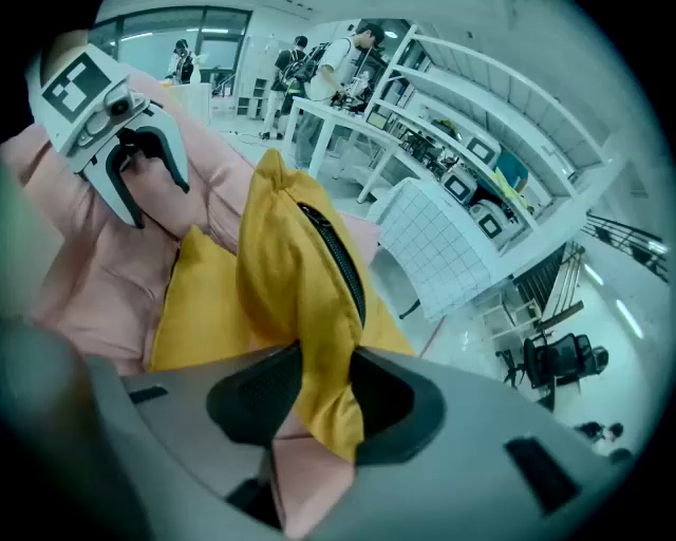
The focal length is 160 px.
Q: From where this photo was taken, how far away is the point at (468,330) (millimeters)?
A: The point at (468,330) sits about 1262 millimeters away.
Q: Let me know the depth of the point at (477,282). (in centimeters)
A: Roughly 54.3 centimeters.
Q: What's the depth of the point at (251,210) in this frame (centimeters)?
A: 10.1 centimeters from the camera.
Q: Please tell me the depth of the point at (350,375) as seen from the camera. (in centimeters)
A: The camera is 9.2 centimeters from the point at (350,375).
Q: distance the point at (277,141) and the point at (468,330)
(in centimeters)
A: I get 334.6 centimeters.
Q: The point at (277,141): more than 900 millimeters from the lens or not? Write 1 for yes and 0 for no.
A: 1
